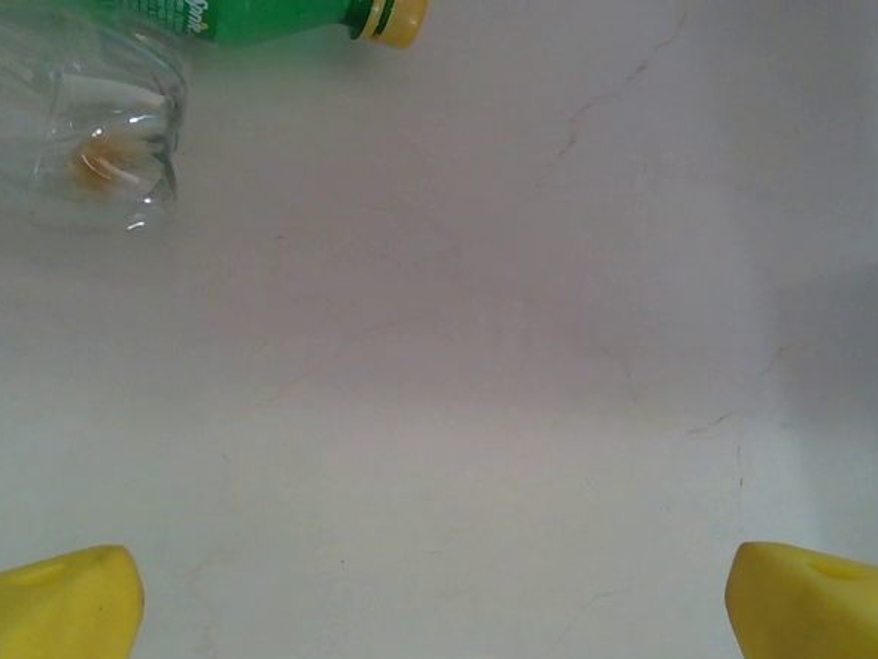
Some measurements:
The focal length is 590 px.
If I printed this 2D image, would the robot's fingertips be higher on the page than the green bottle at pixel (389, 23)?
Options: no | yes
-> no
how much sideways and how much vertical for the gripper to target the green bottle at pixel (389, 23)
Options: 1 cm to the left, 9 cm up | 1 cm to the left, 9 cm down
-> 1 cm to the left, 9 cm up
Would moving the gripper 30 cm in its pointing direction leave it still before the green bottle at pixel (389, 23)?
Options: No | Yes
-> No
